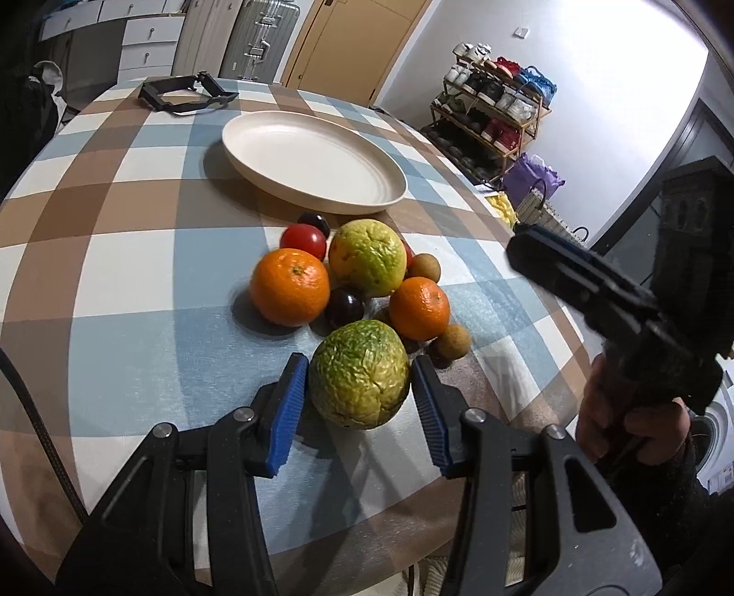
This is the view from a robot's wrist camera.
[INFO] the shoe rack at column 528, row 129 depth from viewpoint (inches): 49.5
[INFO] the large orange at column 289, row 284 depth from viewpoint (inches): 5.2
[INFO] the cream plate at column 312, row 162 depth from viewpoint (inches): 11.0
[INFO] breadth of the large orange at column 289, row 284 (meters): 0.041
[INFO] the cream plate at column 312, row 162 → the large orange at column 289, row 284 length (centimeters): 19.9
